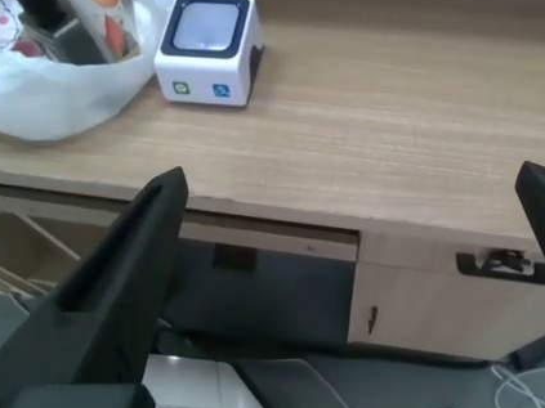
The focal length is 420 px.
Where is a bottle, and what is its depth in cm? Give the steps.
Location: (53, 26)
Edges: (33, 38), (66, 11)
Span in the image = √((66 - 33)² + (38 - 11)²) = 43 px
True span ≈ 4.4 cm
Distance from the camera = focal length × true span / span in the image = 420 × 4.4 / 43 = 43.0 cm
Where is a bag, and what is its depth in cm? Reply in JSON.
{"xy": [32, 98], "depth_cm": 41.2}
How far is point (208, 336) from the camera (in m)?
1.09
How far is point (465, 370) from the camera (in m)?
1.06
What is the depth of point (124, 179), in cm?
42.7
